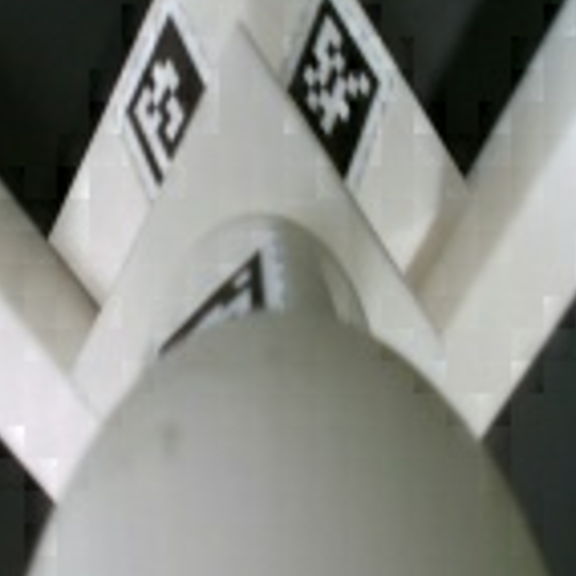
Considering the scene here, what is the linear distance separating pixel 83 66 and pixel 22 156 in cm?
2.4

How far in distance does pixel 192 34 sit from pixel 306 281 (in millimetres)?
76

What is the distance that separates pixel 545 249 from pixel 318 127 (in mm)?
60

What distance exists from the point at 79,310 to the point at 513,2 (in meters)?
0.132

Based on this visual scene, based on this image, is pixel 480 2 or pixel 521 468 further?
pixel 521 468

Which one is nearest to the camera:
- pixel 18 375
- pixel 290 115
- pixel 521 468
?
pixel 290 115

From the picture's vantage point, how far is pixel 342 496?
0.054 m

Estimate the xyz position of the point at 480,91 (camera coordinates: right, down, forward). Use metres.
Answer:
(0.055, -0.032, 0.188)

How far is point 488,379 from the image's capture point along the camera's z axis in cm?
17.3

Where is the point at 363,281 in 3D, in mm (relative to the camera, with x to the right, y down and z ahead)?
(15, -1, 131)

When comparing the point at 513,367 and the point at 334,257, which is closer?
the point at 334,257

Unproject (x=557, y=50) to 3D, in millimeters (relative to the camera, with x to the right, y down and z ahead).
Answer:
(72, -36, 178)

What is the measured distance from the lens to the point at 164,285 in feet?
0.419

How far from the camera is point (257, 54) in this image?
121 mm

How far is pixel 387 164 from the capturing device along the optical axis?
0.173 m

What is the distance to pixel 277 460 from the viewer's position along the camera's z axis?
0.054m

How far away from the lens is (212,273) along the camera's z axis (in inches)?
4.37

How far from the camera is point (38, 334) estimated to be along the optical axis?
0.537 ft

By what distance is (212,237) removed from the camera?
4.59 inches

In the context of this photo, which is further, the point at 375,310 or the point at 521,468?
the point at 521,468

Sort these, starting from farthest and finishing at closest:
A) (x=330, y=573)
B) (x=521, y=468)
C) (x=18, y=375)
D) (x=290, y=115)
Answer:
(x=521, y=468), (x=18, y=375), (x=290, y=115), (x=330, y=573)

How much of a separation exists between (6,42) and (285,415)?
152 mm
